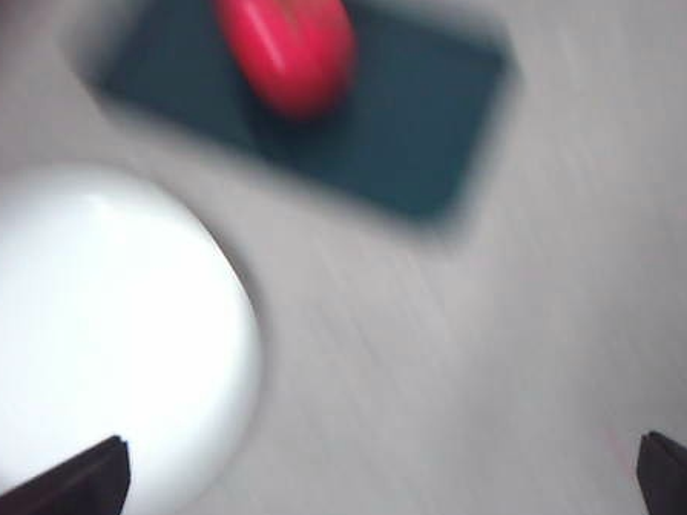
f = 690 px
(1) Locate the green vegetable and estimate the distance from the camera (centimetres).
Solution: I can't tell, because I don't see any green vegetable.
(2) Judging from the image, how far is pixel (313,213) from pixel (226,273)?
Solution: roughly 7.2 cm
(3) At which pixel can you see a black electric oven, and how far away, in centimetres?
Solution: I'd need a view that shows the black electric oven, and this one doesn't.
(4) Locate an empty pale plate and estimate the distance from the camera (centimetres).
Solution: (82,341), 40.8 cm
